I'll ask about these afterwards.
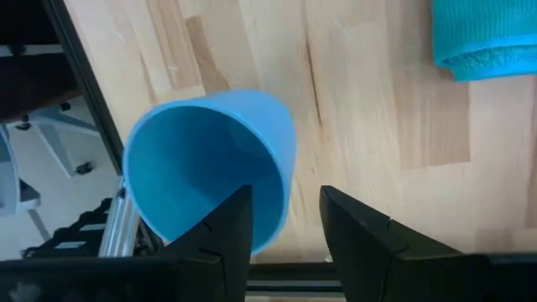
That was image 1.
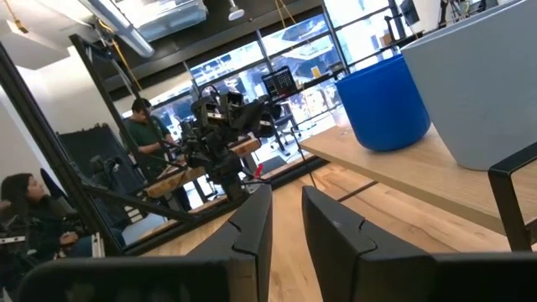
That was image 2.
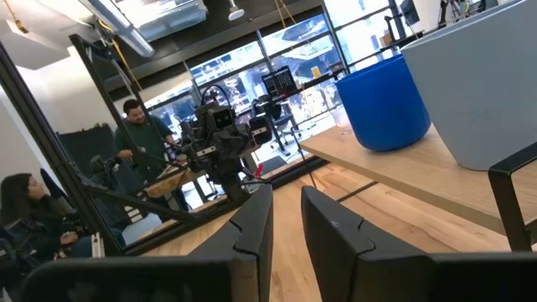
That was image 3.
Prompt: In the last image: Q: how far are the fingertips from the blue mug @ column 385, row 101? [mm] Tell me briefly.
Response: About 204 mm straight-line.

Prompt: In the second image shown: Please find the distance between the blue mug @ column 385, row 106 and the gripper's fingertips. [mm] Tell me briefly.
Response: 207 mm from the fingertips.

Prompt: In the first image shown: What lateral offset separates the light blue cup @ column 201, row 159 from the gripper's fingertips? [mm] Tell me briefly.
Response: 51 mm left, more or less.

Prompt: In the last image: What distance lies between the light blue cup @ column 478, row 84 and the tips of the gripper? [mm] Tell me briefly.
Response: I estimate 138 mm.

